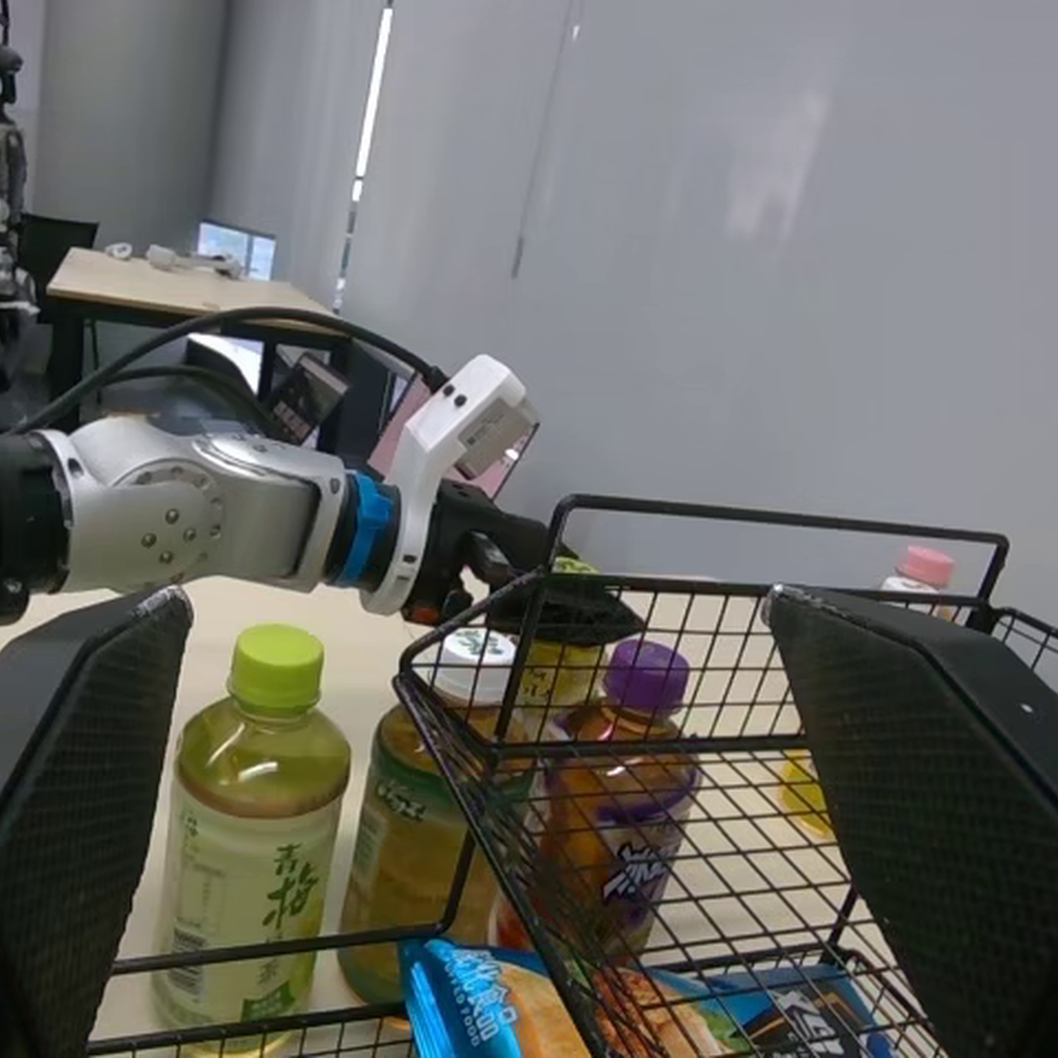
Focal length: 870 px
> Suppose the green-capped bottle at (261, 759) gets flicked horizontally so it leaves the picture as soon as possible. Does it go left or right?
left
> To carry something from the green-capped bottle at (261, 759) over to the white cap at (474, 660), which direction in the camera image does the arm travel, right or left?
right
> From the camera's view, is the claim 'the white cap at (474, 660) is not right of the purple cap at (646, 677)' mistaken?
no
